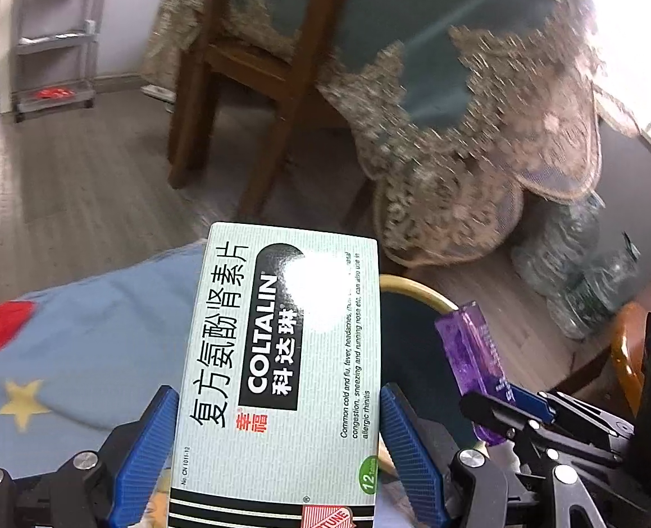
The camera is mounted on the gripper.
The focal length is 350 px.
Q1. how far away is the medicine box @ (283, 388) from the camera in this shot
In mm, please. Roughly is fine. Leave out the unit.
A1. 108

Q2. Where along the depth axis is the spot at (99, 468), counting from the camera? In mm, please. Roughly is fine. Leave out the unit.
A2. 57

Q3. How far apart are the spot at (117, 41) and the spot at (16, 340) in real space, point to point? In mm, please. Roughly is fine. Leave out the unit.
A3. 1494

